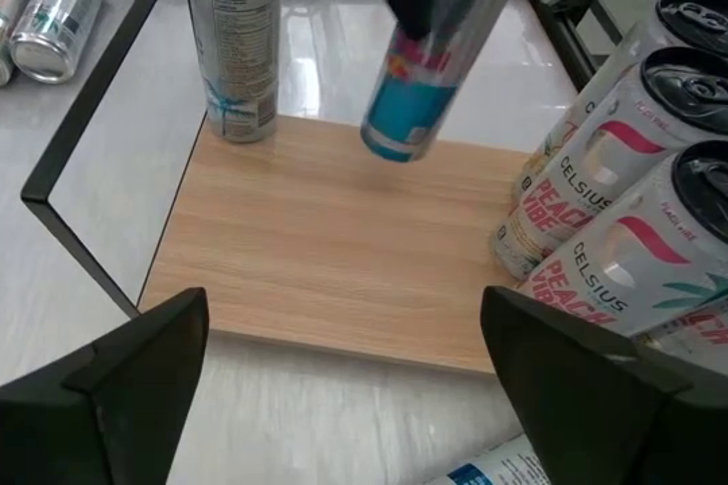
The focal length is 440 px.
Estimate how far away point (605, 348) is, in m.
0.07
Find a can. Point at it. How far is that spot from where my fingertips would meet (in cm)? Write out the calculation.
Where the fingertips would meet: at (345, 314), depth ~ 10.9 cm
Can: at (428, 62), depth ~ 25.4 cm
Forward = object depth - fingertip depth = 25.4 - 10.9 = 14.5 cm
Right of the fingertips ~ 6.2 cm
Down from the fingertips ~ -12.3 cm
Total distance = sqrt(forward**2 + right**2 + down**2) = sqrt(14.5**2 + 6.2**2 + (-12.3)**2) = 20.0 cm
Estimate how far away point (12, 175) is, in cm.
38.6
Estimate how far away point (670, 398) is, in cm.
5.8
